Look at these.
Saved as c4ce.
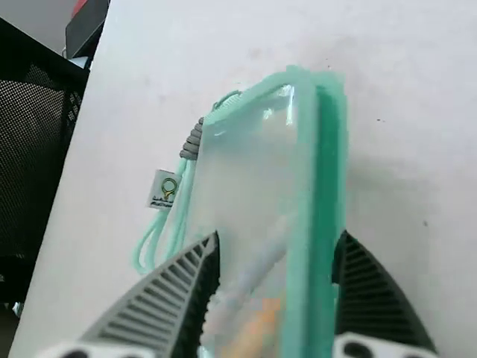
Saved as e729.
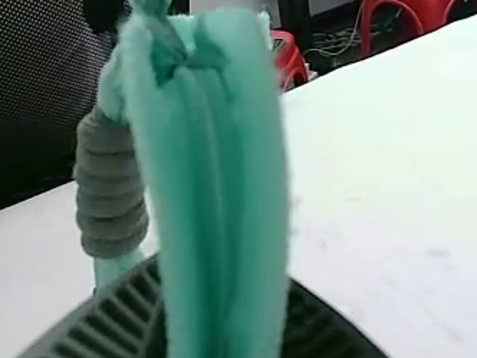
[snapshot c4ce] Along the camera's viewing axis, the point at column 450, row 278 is fifteen centimetres out.
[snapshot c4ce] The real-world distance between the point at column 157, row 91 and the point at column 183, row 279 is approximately twenty-four centimetres.
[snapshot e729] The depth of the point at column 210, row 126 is ten centimetres.
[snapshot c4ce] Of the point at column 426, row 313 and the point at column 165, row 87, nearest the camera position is the point at column 426, row 313.
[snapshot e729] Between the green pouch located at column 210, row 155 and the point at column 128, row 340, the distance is three centimetres.
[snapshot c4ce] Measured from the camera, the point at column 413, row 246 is sixteen centimetres away.
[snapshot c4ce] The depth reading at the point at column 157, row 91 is thirty-one centimetres.
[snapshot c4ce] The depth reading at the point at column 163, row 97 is thirty centimetres.
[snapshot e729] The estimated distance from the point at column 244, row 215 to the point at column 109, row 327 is three centimetres.
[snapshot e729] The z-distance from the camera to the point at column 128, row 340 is ten centimetres.
